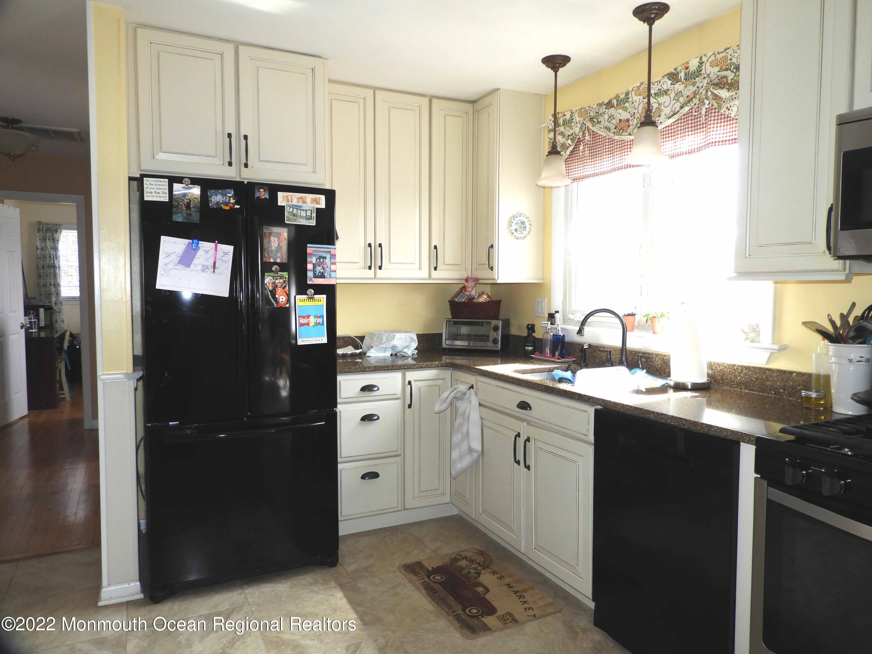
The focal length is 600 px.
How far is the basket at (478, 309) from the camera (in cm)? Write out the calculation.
Edges: (449, 309), (500, 309)
True size ≈ 32.5 cm
Size in pixels = 500 - 449 = 51 px
Distance from the camera = focal length × true size / size in pixels = 600 × 32.5 / 51 = 382.4 cm
